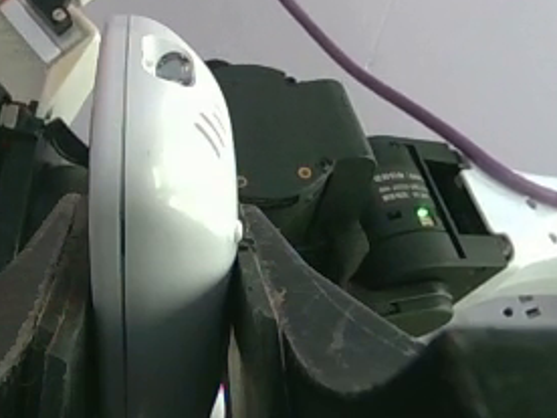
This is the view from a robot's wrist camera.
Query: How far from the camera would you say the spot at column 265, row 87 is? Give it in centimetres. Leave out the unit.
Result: 26.8
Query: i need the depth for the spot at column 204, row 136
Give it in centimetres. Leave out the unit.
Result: 10.0
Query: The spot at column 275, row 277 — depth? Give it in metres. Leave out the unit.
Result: 0.104
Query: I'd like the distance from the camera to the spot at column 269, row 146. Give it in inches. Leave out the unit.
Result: 10.2
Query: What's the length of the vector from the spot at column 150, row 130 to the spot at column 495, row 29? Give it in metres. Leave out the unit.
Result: 0.750
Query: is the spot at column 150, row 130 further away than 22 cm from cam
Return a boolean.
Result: False
